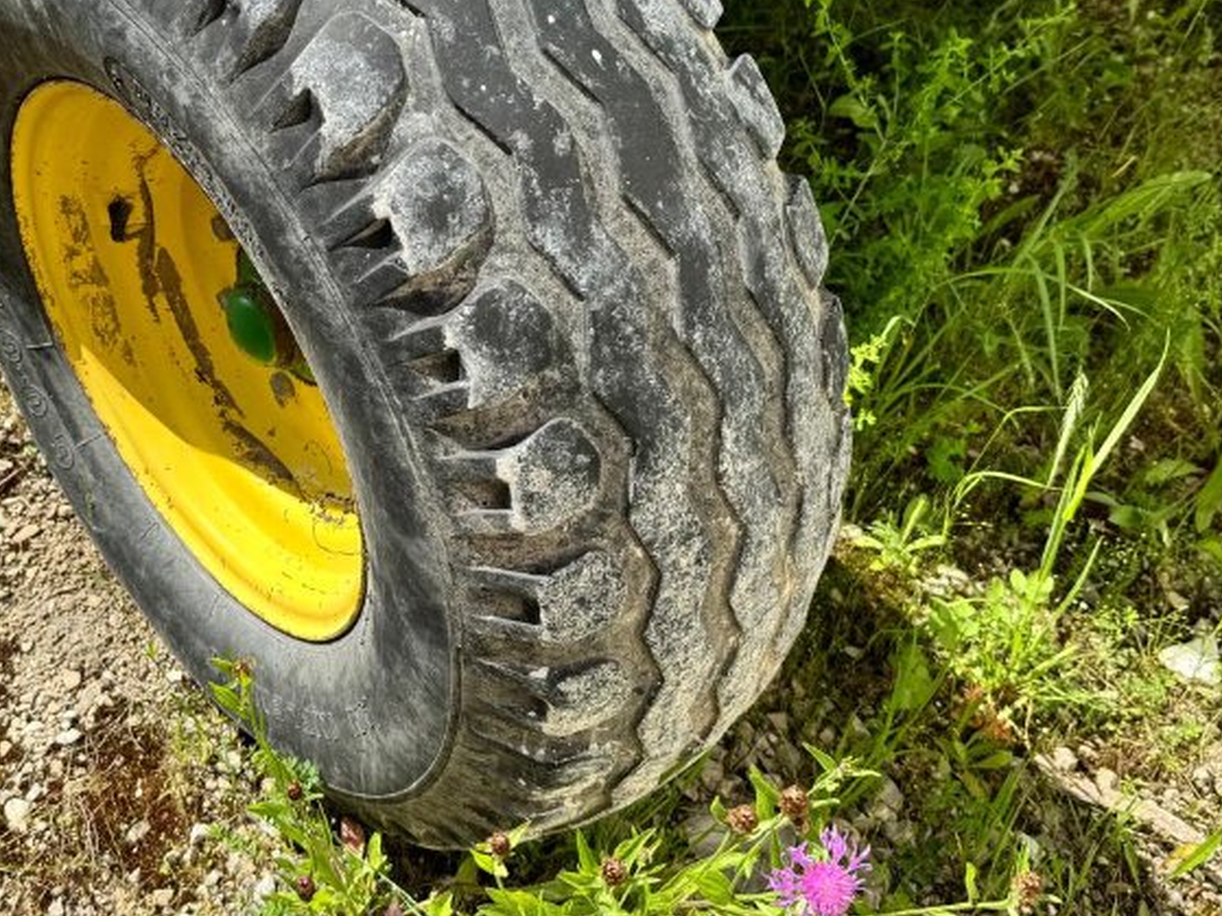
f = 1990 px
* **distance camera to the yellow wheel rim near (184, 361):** 144.1 centimeters
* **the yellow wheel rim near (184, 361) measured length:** 43.8 centimeters
